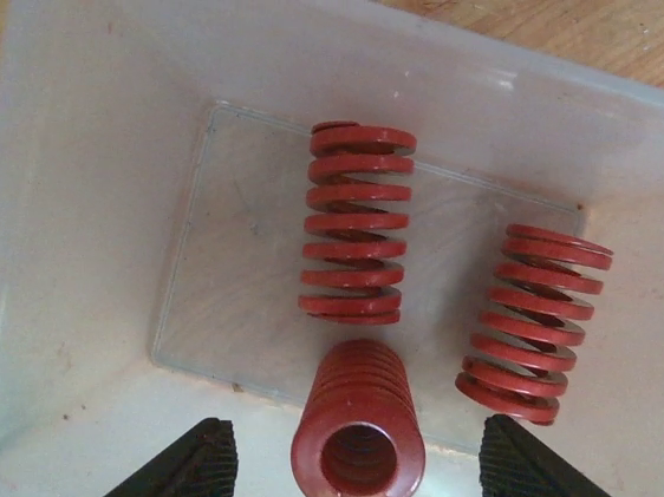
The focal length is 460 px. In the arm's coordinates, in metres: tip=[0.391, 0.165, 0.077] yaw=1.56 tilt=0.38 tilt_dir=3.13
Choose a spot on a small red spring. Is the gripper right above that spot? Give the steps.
Small red spring: pixel (357, 449)
Spot straight below the gripper: (359, 432)
Gap right in the image: about 0.000 m
Gap up in the image: about -0.008 m
Image right, in the arm's axes = (cos(yaw), sin(yaw)) = (cos(1.56), sin(1.56)) = (0.011, 1.000)
Image up, in the arm's axes = (-sin(yaw), cos(yaw)) = (-1.000, 0.011)
Move = gap right * image right + gap up * image up = 0.000 * (0.011, 1.000) + (-0.008) * (-1.000, 0.011) = (0.008, 0.000) m
Goal = tip + move = (0.391, 0.165) + (0.008, 0.000) = (0.399, 0.165) m
Distance to move = sqrt(0.008^2 + 0.000^2) = 0.008 m
Lined up (within 0.02 m)? 0.008 < 0.02, so yes
